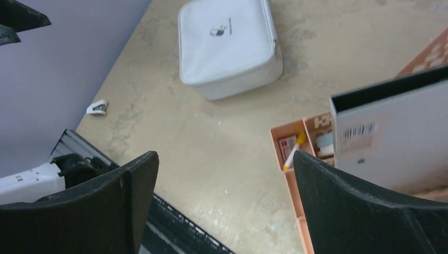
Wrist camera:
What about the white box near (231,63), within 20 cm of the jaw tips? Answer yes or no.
No.
